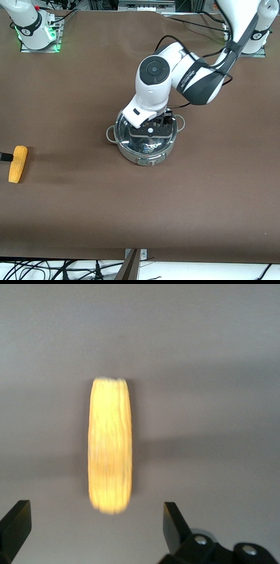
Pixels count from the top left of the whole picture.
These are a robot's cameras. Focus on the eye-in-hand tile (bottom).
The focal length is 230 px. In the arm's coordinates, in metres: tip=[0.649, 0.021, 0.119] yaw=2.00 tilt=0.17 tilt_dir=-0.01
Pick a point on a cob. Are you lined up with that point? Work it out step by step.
Cob: pixel (111, 444)
Spot straight below the gripper: (108, 460)
Offset right in the picture ≈ 0.003 m
Offset up in the picture ≈ 0.018 m
Picture right, in the arm's axes = (cos(yaw), sin(yaw)) = (cos(2.00), sin(2.00)) = (-0.416, 0.909)
Picture up, in the arm's axes = (-sin(yaw), cos(yaw)) = (-0.909, -0.416)
Move = offset right * picture right + offset up * picture up = 0.003 * (-0.416, 0.909) + 0.018 * (-0.909, -0.416) = (-0.018, -0.005) m
Target = tip + move = (0.649, 0.021) + (-0.018, -0.005) = (0.631, 0.016) m
Distance to move = sqrt((-0.018)^2 + (-0.005)^2) = 0.019 m
Lined up (within 0.02 m)? 0.019 < 0.02, so yes
